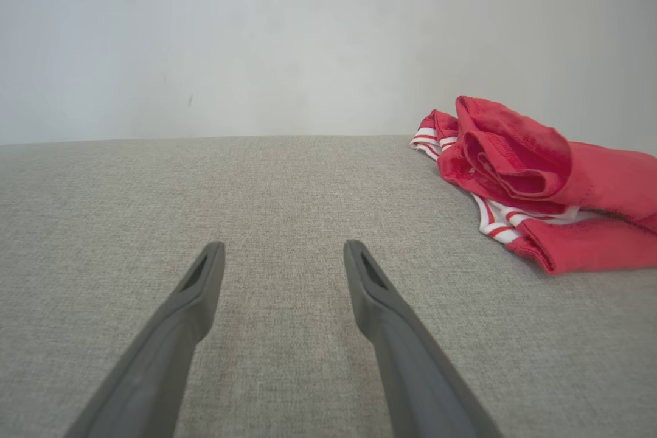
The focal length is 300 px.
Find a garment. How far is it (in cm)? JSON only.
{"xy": [578, 199], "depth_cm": 14.4}
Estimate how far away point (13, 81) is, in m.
0.45
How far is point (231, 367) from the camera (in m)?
0.11
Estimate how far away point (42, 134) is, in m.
0.50
